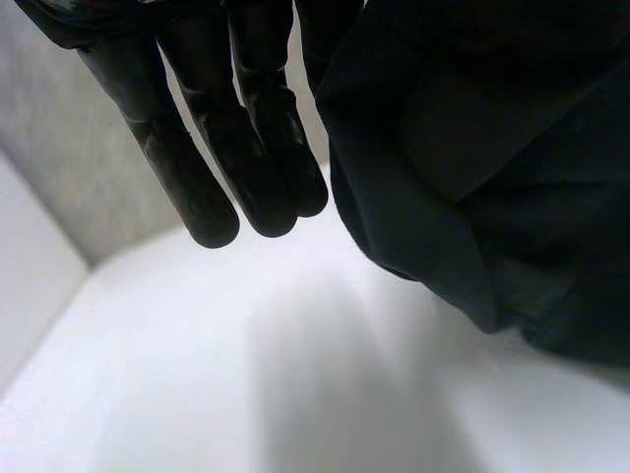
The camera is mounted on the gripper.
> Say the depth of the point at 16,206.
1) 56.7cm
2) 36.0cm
1)
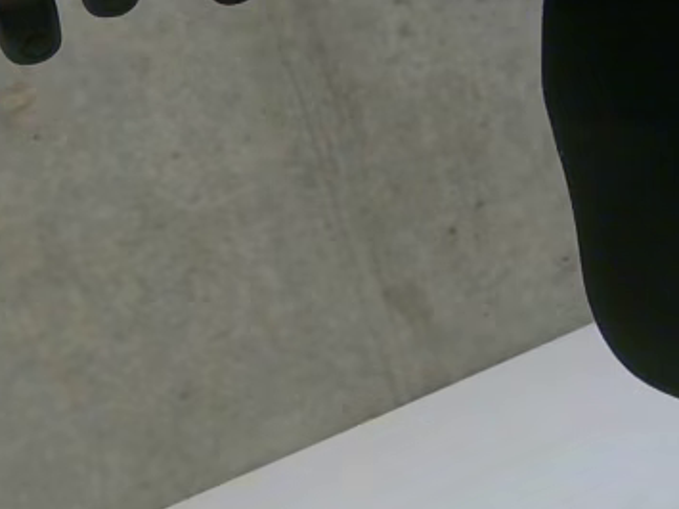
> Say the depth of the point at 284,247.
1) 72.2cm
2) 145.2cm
1)
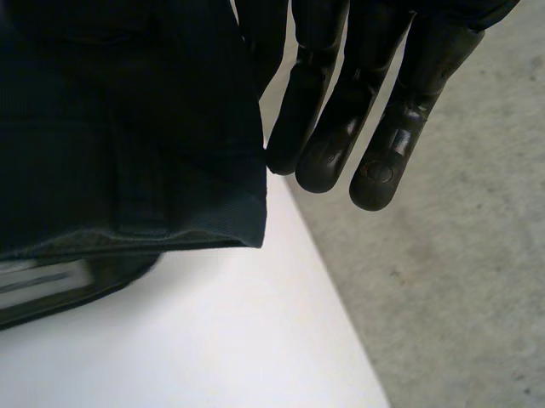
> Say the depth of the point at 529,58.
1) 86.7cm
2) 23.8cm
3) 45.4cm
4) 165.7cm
3)
